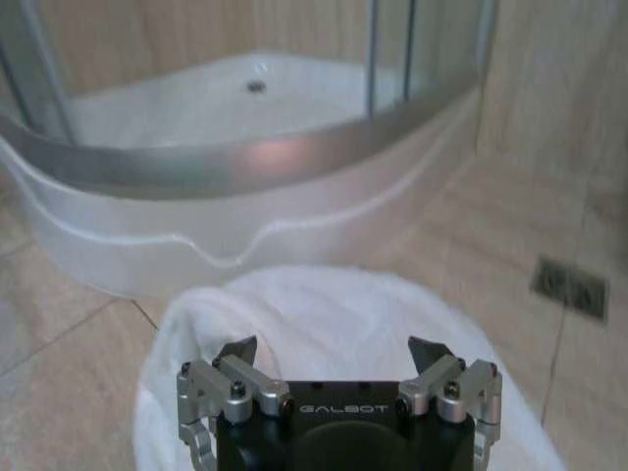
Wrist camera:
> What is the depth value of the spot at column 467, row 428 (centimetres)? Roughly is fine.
around 13 cm
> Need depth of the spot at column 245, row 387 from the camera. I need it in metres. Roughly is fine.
around 0.14 m
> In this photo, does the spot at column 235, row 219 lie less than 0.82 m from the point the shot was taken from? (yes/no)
yes
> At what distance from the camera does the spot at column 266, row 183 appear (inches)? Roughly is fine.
around 18 in
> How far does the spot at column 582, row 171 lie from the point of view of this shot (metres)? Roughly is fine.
around 0.76 m
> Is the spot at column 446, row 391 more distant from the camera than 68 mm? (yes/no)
yes
